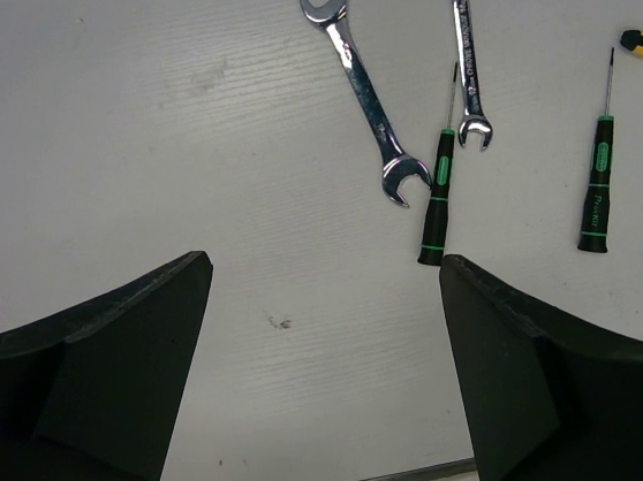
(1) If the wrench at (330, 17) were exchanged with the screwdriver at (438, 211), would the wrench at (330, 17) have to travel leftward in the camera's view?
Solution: no
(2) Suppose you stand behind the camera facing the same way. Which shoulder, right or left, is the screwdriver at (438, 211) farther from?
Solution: left
